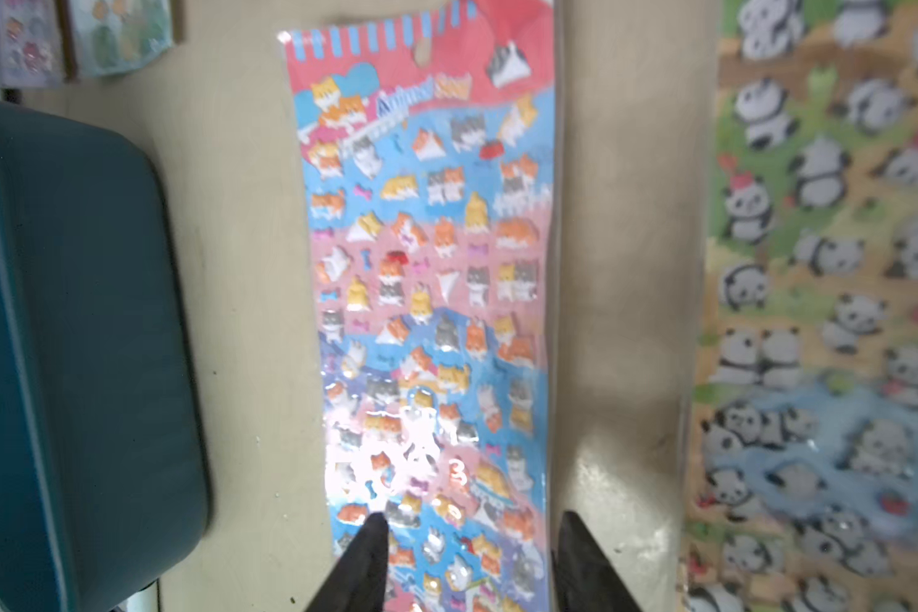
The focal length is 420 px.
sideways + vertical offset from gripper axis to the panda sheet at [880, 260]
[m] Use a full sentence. To line the gripper up with the panda sheet at [880, 260] in its own frame, it should move 0.083 m to the right and 0.058 m up.
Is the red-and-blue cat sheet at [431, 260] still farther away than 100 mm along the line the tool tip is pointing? no
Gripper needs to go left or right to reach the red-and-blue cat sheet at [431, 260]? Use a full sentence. In the photo, the red-and-blue cat sheet at [431, 260] is found to the left of the gripper.
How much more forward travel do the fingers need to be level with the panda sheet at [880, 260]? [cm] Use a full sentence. The gripper's remaining advance to be level with the panda sheet at [880, 260] is 1.8 cm.
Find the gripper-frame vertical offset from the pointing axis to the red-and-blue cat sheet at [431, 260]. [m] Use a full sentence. The up/down offset of the red-and-blue cat sheet at [431, 260] from the tool axis, in the gripper's own frame, is 0.040 m up.
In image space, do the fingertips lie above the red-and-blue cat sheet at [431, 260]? No.
